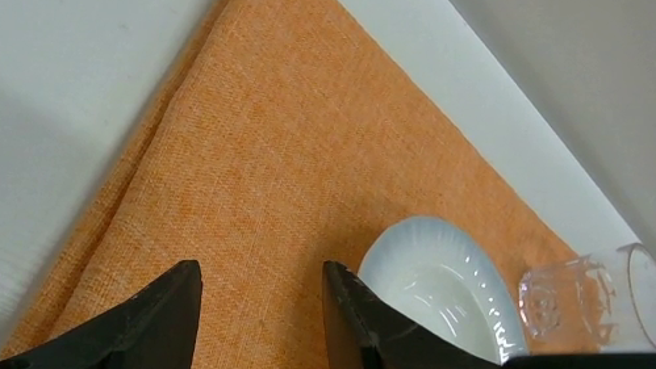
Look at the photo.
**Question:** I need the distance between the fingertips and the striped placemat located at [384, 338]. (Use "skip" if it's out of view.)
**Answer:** skip

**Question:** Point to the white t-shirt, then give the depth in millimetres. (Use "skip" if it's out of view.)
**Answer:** skip

